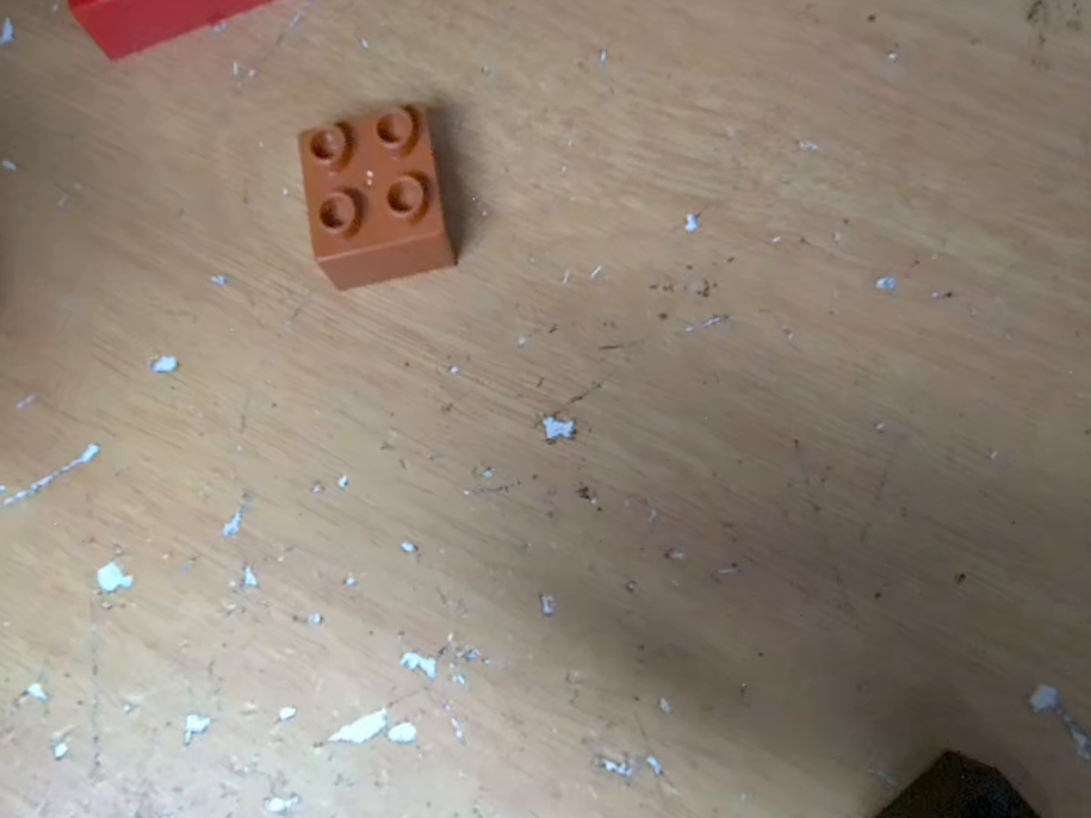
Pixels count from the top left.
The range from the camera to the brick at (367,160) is 18.9 centimetres.
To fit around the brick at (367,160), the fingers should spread 3.1 centimetres.
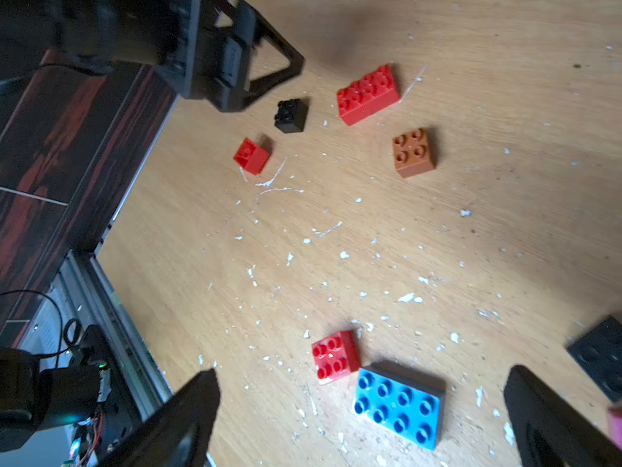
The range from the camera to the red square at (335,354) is 24.9 centimetres.
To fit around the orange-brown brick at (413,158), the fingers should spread 3.1 centimetres.
